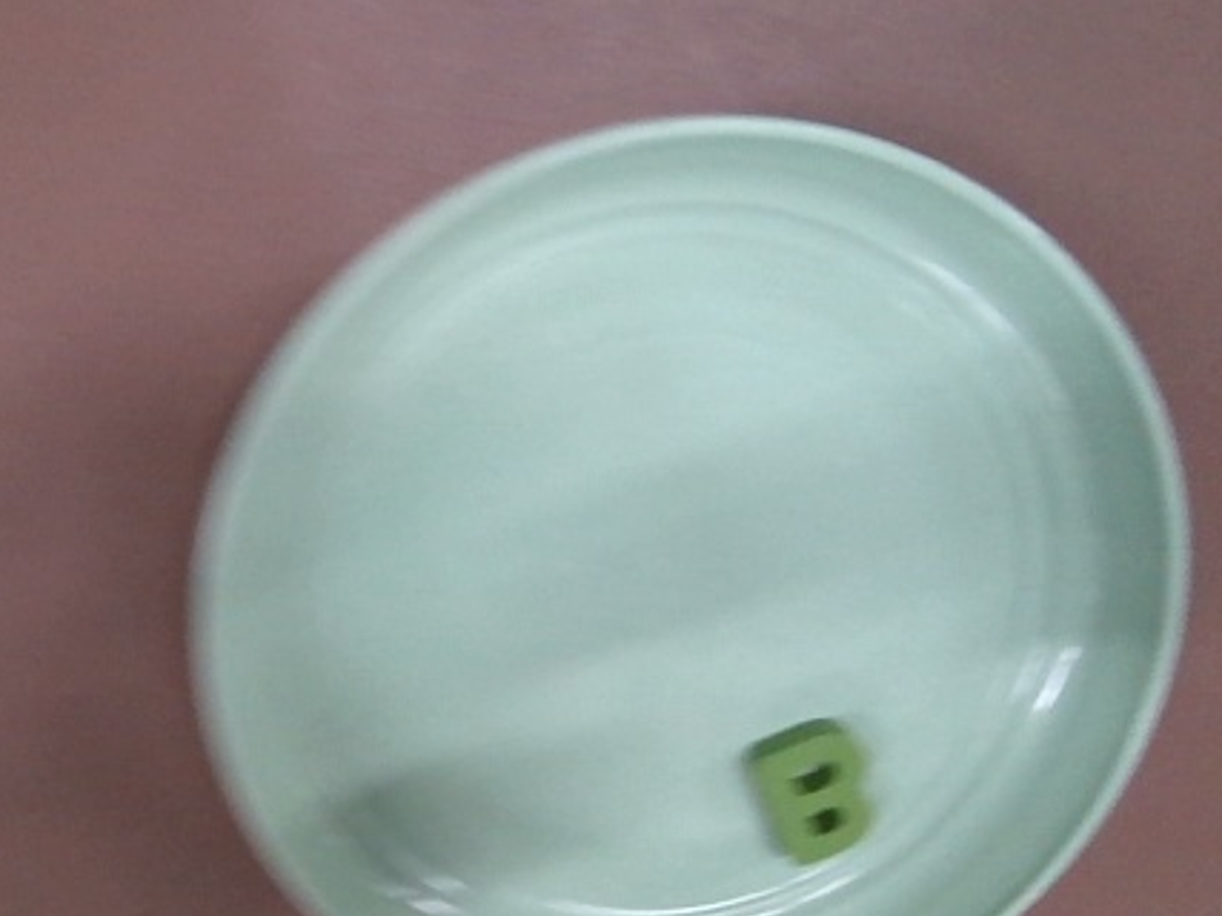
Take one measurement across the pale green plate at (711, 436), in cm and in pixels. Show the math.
Real span ~ 19.7 cm
Opposite edges: (198, 680), (1180, 483)
Span in the image = sqrt((1180 - 198)**2 + (680 - 483)**2) = 1002 px
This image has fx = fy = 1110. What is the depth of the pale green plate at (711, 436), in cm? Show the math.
Distance = focal length * real span / span in the image = 1110 * 19.7 / 1002 = 21.8 cm
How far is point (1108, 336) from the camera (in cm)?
20.8
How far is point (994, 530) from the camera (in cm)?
23.8
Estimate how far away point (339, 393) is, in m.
0.219
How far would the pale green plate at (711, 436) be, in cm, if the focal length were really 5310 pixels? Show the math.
Distance = focal length * real span / span in the image = 5310 * 19.7 / 1002 = 104.4 cm
